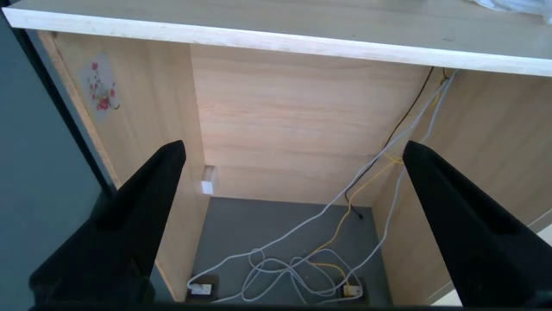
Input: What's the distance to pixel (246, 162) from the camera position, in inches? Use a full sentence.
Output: Pixel (246, 162) is at a depth of 45.5 in.
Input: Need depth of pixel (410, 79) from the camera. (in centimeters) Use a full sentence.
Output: The camera is separated from pixel (410, 79) by 87.8 cm.
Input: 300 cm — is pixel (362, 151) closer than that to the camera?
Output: Yes
